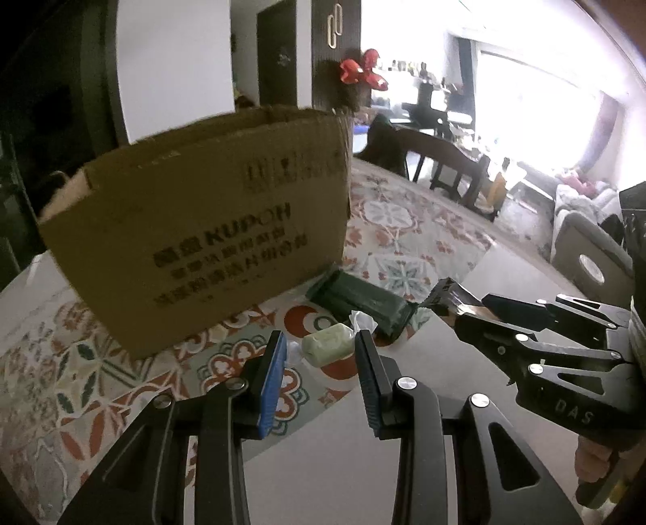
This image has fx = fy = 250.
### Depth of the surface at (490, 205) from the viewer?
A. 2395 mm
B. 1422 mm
B. 1422 mm

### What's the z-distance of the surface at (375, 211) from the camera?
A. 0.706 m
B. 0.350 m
B. 0.350 m

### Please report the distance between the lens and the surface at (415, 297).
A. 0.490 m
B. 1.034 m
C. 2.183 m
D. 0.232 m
D. 0.232 m

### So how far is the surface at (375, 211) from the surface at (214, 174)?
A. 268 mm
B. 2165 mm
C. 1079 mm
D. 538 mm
A. 268 mm

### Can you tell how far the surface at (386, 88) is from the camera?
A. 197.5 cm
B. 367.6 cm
A. 197.5 cm

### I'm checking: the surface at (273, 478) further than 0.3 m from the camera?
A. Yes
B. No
B. No

